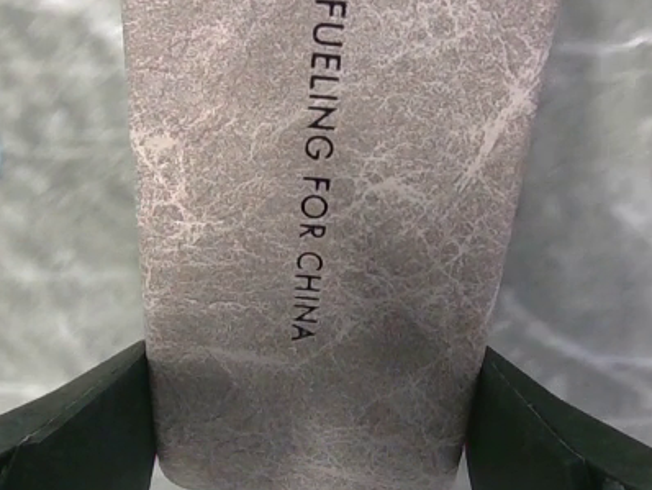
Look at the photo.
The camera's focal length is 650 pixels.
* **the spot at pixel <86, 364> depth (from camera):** 18 cm.
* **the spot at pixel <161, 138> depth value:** 11 cm.
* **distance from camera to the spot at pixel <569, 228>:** 15 cm.
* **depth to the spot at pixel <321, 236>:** 11 cm.
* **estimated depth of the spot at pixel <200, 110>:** 10 cm.
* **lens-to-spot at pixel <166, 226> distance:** 11 cm.
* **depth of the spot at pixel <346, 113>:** 10 cm.
